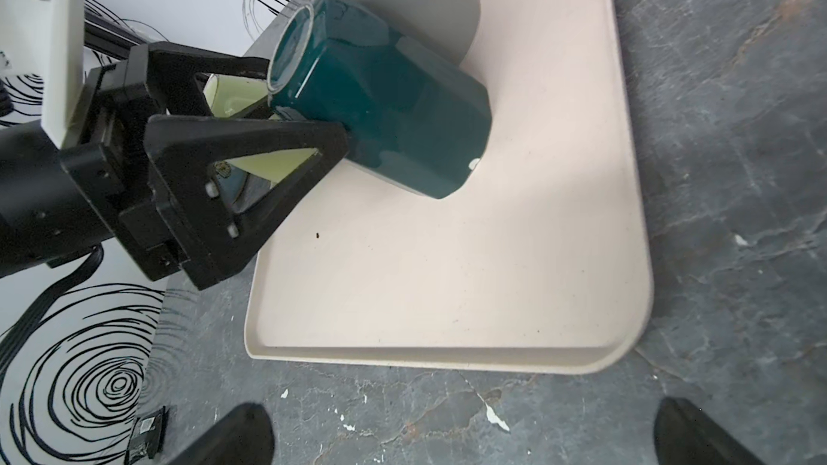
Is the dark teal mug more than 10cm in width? No
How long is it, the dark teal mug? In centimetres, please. 12.4cm
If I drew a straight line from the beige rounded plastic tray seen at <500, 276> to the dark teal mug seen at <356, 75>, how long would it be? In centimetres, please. 12.2cm
